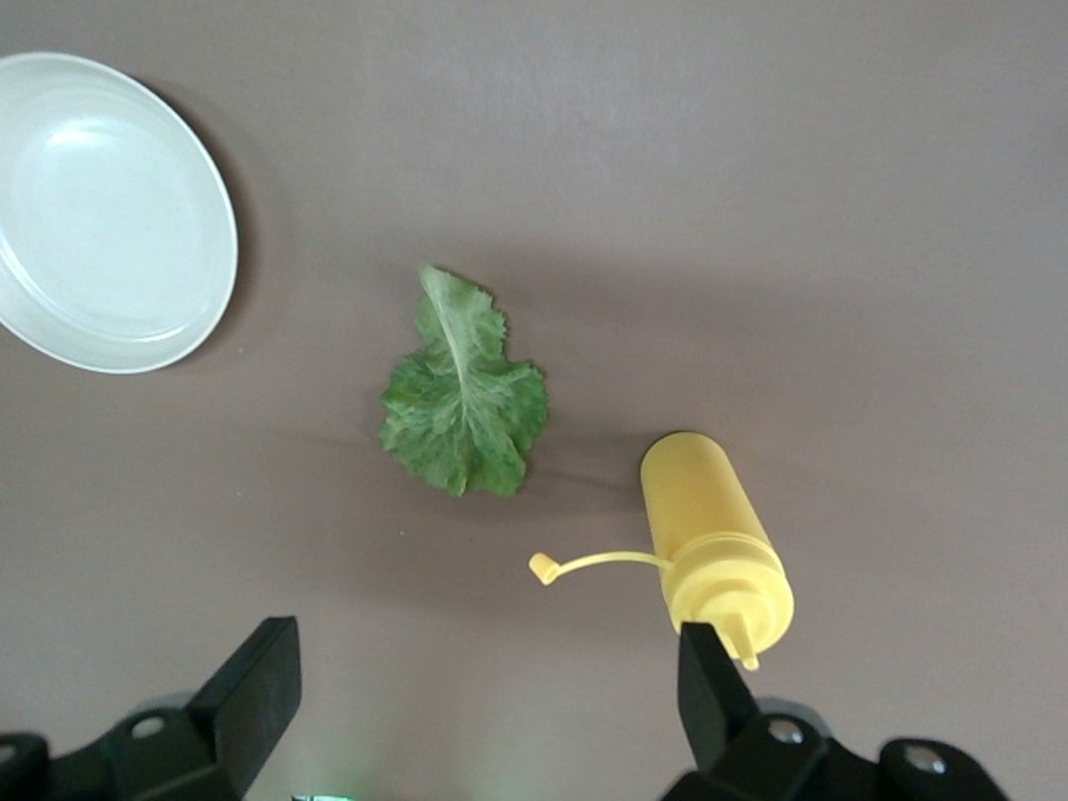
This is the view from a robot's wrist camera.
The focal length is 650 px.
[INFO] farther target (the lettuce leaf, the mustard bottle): the lettuce leaf
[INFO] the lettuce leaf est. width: 4.5 inches
